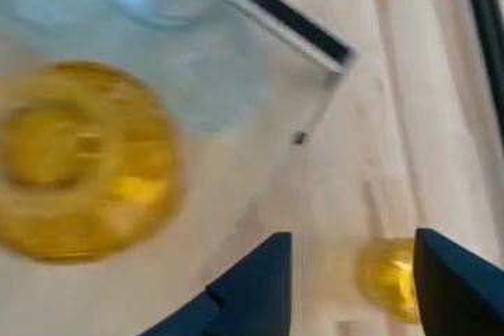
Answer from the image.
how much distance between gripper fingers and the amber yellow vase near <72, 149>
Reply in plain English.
Straight-line range from the fingertips to the amber yellow vase near <72, 149>: 9 cm.
